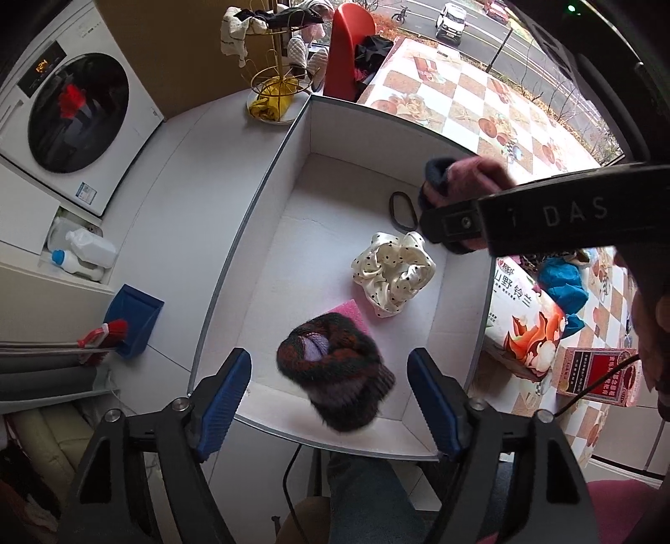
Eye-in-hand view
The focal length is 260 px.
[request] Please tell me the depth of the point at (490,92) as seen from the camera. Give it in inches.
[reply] 13.7 in, roughly.
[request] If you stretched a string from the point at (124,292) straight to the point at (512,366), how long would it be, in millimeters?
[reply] Around 1165 mm.
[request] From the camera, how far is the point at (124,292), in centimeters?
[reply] The point at (124,292) sits about 78.3 cm away.
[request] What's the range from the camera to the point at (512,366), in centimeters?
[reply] That's 23.4 cm.
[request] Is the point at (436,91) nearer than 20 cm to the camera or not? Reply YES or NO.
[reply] NO
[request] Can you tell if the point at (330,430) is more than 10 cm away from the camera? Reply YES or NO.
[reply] YES
